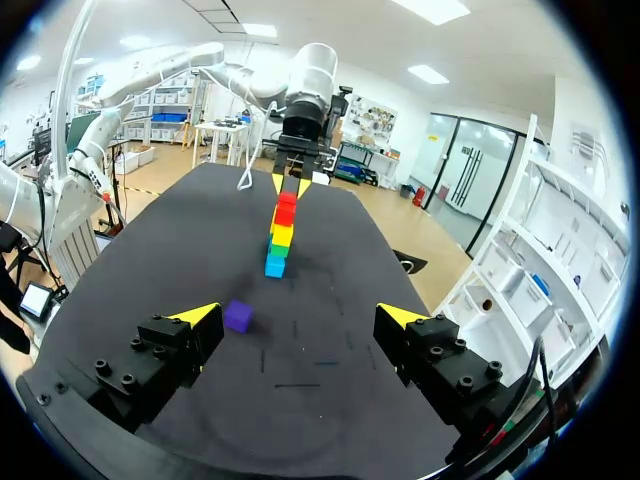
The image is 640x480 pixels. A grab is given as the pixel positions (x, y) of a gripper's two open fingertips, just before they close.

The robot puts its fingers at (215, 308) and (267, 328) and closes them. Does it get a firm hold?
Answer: Yes

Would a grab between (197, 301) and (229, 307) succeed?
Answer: No

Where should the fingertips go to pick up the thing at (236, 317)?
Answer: [[222, 312], [257, 328]]

